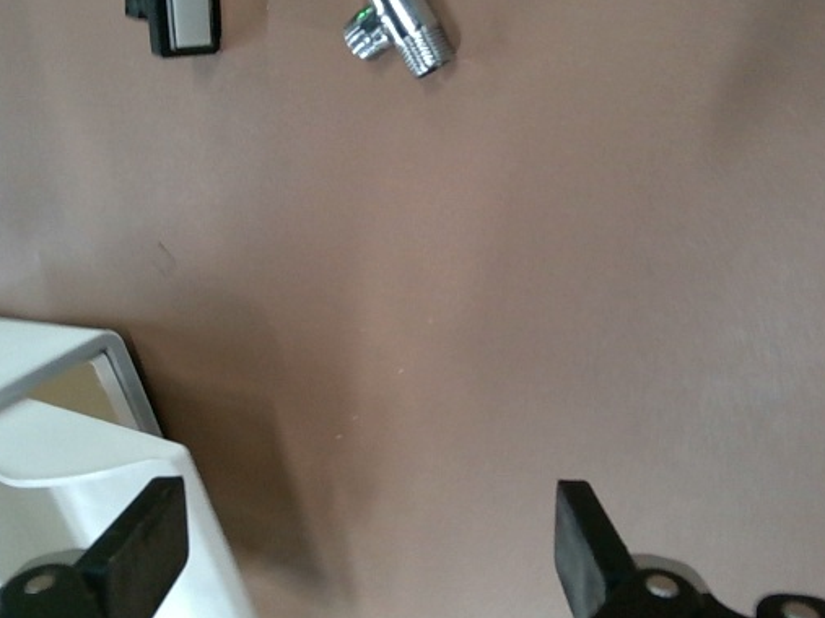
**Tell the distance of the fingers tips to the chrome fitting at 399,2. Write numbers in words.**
nineteen centimetres

